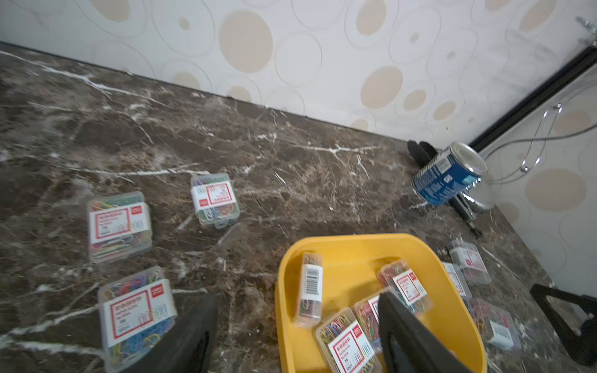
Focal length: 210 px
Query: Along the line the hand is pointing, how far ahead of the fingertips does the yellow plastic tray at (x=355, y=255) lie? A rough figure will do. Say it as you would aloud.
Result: Seventeen centimetres
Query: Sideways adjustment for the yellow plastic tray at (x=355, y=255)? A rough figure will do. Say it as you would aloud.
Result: Right: nine centimetres
